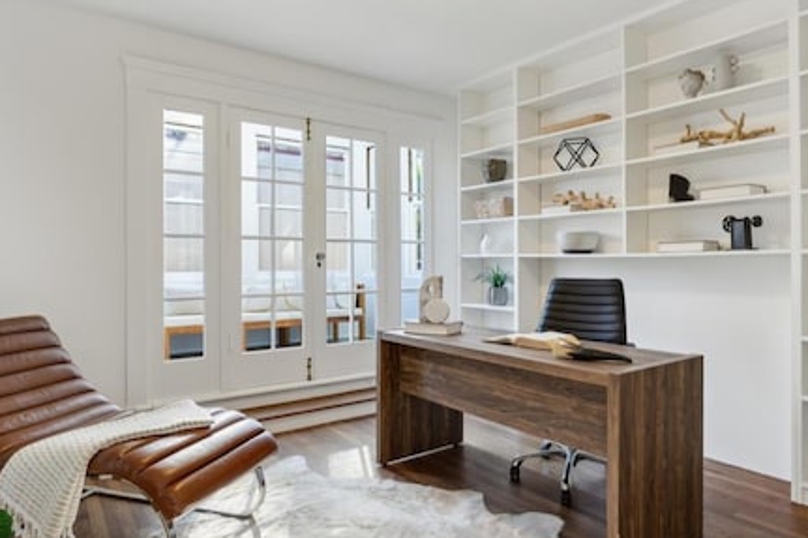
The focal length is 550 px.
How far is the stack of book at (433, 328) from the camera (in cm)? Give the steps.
Opposite edges: (403, 328), (463, 328)
Real span ≈ 29.9 cm
Span in pixels = 463 - 403 = 60 px
Depth = focal length × real span / span in pixels = 550 × 29.9 / 60 = 274.1 cm
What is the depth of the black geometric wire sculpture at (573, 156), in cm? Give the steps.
Opposite edges: (552, 154), (600, 154)
Real span ≈ 33.2 cm
Span in pixels = 600 - 552 = 48 px
Depth = focal length × real span / span in pixels = 550 × 33.2 / 48 = 380.4 cm
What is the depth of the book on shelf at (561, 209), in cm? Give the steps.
Opposite edges: (541, 212), (582, 210)
Real span ≈ 28.2 cm
Span in pixels = √((582 - 541)² + (212 - 210)²) = 41 px
Depth = focal length × real span / span in pixels = 550 × 28.2 / 41 = 378.3 cm
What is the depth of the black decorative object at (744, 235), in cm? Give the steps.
Opposite edges: (721, 224), (762, 224)
Real span ≈ 21.4 cm
Span in pixels = 762 - 721 = 41 px
Depth = focal length × real span / span in pixels = 550 × 21.4 / 41 = 287.1 cm
